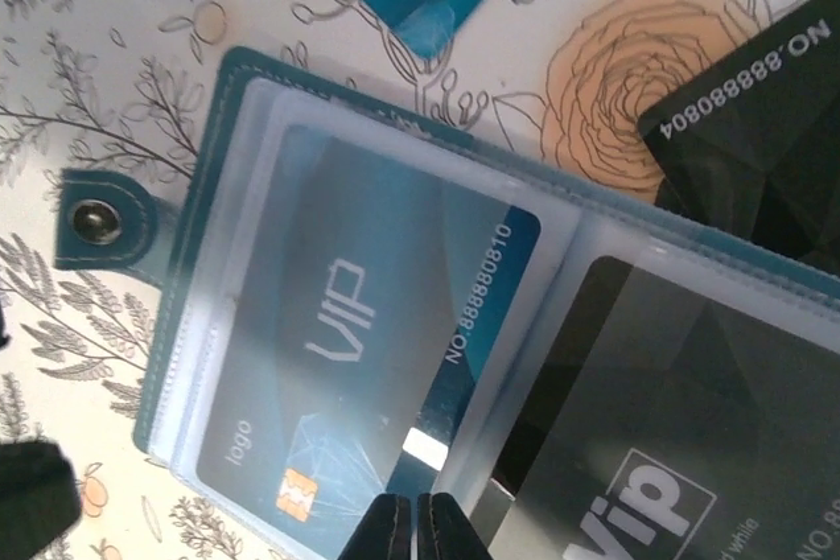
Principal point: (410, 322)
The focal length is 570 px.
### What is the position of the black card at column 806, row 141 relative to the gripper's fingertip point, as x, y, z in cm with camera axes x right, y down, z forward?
(6.2, -6.3, -0.5)

